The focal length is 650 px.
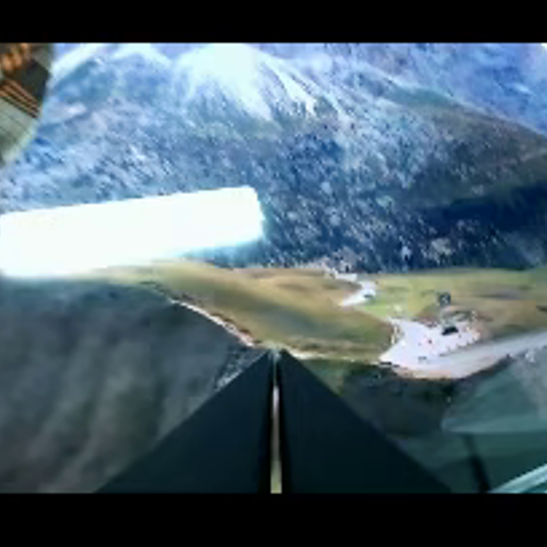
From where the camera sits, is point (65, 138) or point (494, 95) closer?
point (65, 138)

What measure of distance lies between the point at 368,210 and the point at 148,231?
25.4cm

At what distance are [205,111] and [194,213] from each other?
0.115 metres

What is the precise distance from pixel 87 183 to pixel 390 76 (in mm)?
408

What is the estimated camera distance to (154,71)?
25.63 inches

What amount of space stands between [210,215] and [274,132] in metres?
0.130

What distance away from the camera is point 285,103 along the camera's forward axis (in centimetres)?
71.4

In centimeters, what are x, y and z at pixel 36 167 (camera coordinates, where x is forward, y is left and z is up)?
(56.9, 21.1, 9.4)

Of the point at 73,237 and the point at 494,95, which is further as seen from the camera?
the point at 494,95

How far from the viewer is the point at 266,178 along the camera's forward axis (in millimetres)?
674

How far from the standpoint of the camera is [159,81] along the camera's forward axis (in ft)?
2.133

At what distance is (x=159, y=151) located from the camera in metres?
0.627

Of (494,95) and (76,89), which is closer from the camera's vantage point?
(76,89)

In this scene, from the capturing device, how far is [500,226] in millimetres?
796

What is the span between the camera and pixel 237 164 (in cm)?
66.3

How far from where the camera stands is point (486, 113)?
84.6 cm

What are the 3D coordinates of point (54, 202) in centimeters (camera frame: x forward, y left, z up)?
(57.0, 19.5, 6.3)

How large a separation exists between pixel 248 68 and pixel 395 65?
0.677 feet

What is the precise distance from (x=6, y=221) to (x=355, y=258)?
35.0cm

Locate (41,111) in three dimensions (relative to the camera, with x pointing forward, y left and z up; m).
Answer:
(0.542, 0.196, 0.138)

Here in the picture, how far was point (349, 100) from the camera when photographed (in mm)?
756
